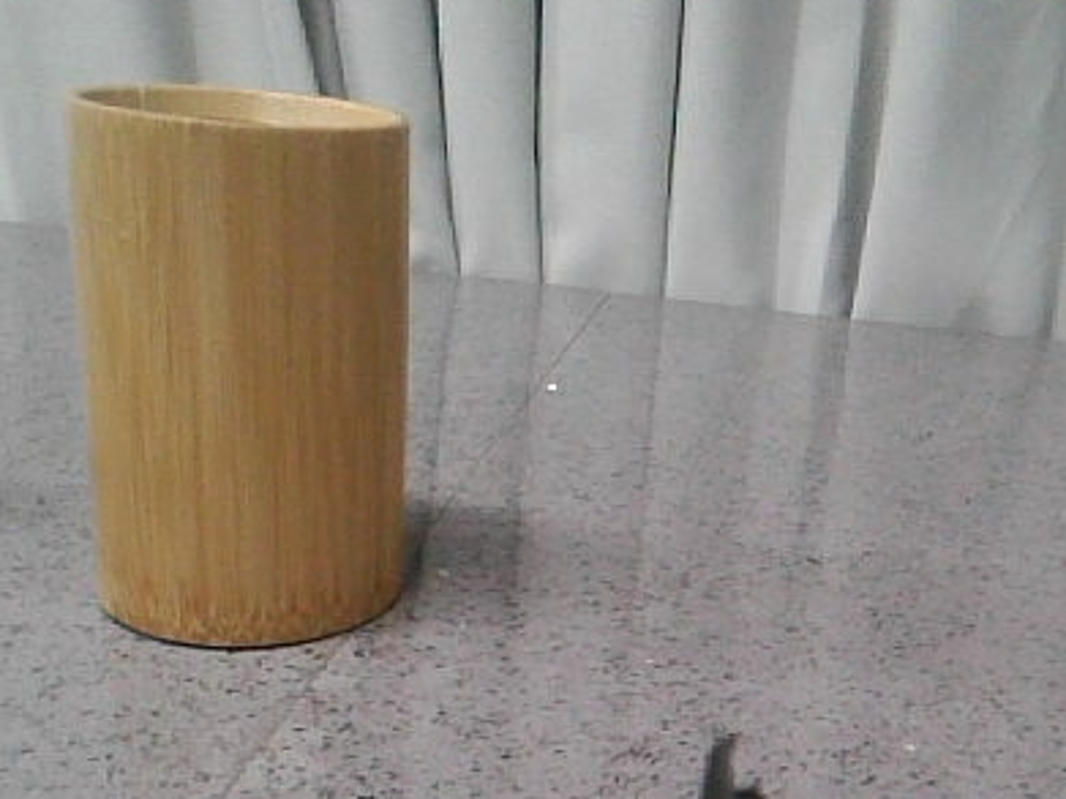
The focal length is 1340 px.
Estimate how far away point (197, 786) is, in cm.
28.9
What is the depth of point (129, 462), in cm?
32.9
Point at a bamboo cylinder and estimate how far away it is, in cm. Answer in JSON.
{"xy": [244, 216], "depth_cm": 30.4}
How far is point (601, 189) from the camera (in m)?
0.75
